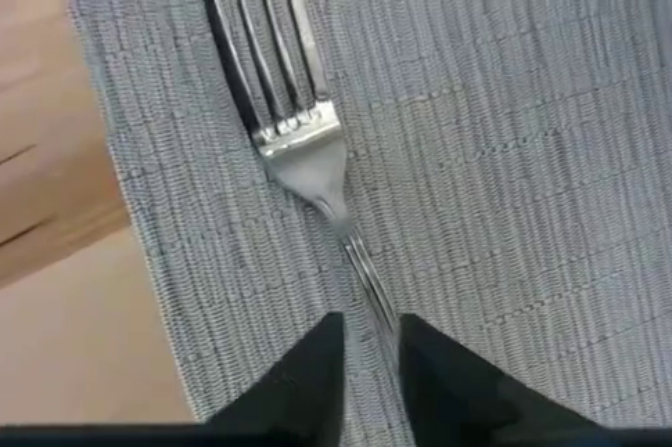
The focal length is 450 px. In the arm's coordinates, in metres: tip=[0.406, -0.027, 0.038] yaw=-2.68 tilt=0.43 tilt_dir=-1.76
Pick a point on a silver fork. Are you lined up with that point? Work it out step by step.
Silver fork: at (301, 139)
Spot straight below the gripper: (337, 314)
Error right in the picture ~ -0.012 m
Error up in the picture ~ 0.053 m
Picture right, in the arm's axes = (cos(yaw), sin(yaw)) = (cos(-2.68), sin(-2.68)) = (-0.895, -0.445)
Picture up, in the arm's axes = (-sin(yaw), cos(yaw)) = (0.445, -0.895)
Move = error right * picture right + error up * picture up = -0.012 * (-0.895, -0.445) + 0.053 * (0.445, -0.895) = (0.034, -0.042) m
Goal = tip + move = (0.406, -0.027) + (0.034, -0.042) = (0.440, -0.069) m
Length of the move = sqrt(0.034**2 + (-0.042)**2) = 0.054 m
Lined up (within 0.02 m)? 0.054 >= 0.02, so no
